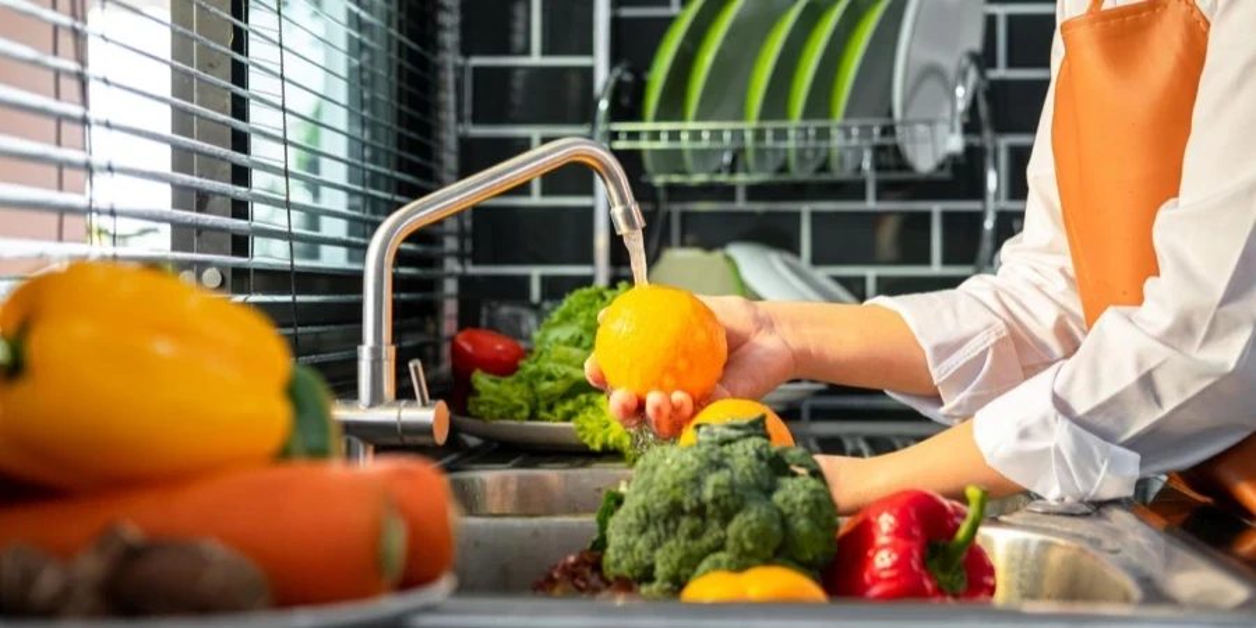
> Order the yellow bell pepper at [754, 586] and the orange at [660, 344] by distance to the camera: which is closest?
The yellow bell pepper
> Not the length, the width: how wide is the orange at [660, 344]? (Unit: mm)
Roughly 77 mm
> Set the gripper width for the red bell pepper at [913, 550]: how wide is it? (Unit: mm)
Roughly 80 mm
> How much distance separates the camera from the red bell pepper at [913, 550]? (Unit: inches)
Roughly 44.9 in
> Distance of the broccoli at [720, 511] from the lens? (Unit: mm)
Roughly 1122 mm
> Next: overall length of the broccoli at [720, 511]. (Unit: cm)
Roughly 12.0 cm
